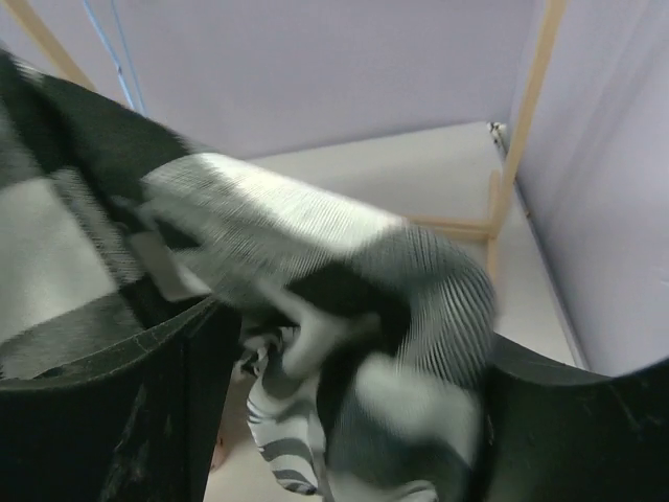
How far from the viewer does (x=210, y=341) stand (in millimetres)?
114

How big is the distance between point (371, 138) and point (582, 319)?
0.517 meters

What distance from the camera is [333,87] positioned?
2.473ft

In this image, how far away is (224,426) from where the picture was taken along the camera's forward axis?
0.602 m

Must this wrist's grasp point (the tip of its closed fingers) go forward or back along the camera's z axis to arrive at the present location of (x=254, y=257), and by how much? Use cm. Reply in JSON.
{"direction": "back", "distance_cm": 5.6}

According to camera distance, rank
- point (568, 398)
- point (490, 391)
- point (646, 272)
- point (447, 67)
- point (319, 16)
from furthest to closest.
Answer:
point (447, 67), point (319, 16), point (646, 272), point (490, 391), point (568, 398)

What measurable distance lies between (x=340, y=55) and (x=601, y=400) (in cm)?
74.2

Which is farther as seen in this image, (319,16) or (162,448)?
(319,16)

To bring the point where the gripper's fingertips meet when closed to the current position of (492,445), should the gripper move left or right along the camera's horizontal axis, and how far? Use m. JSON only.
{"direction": "right", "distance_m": 0.030}

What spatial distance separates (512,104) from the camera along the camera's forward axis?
2.608 ft

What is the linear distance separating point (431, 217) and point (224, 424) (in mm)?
471

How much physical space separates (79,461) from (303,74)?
750 mm

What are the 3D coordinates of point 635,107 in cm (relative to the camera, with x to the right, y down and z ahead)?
(30.9, -14.9, 43.0)

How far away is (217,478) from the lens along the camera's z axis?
1.870 feet

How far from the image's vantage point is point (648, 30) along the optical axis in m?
0.397

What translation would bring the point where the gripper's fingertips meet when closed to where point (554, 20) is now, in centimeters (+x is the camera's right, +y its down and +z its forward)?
(19.3, -22.0, 21.4)

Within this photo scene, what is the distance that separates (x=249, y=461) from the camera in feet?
1.890

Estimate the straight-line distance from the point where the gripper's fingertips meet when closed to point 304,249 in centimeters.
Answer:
6.4

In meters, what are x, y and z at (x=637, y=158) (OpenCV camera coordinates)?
(0.315, -0.096, 0.434)

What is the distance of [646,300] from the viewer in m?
0.446

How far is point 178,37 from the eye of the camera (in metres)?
0.654

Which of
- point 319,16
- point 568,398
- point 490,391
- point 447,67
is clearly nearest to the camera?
point 568,398

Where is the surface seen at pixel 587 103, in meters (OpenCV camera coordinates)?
(0.313, -0.185, 0.519)

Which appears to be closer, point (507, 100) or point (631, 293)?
point (631, 293)

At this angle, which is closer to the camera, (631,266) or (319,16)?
(631,266)

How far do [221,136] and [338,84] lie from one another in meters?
0.265

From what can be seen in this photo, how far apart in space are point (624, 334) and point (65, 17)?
894mm
